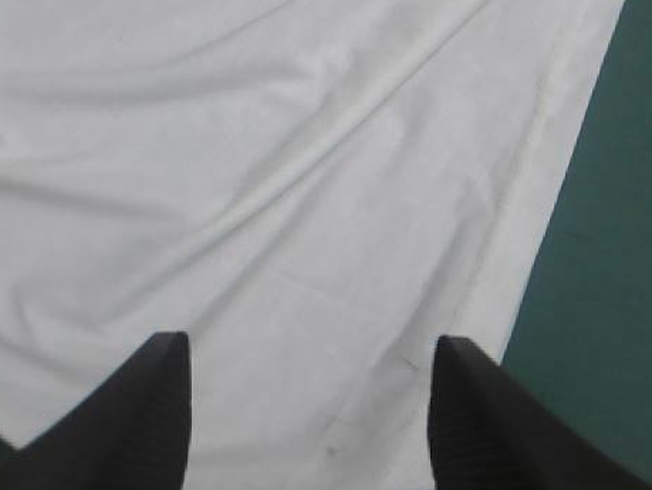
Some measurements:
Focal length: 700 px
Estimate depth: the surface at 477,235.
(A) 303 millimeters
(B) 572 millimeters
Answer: A
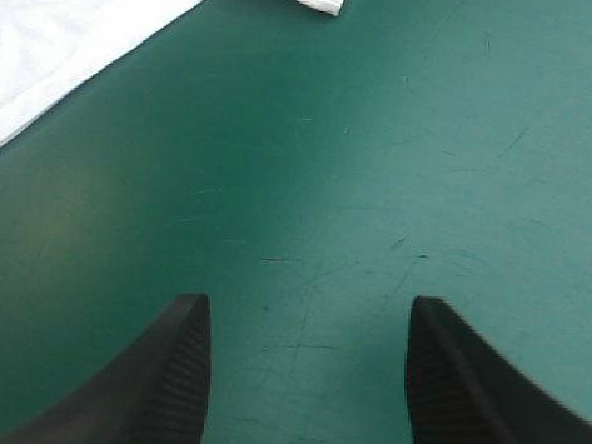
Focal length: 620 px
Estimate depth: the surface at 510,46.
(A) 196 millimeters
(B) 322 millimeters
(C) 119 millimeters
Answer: B
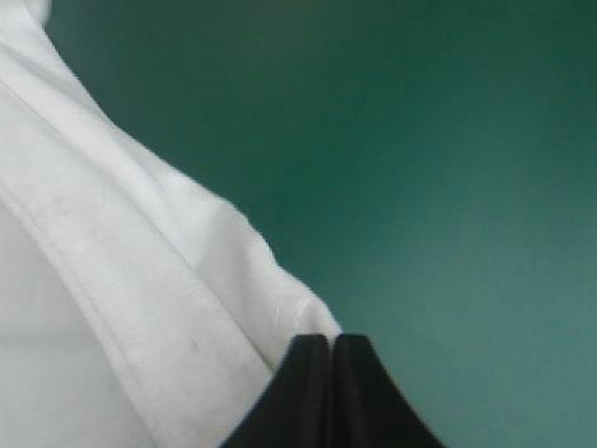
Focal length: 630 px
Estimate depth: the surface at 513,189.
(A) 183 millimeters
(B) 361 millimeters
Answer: B
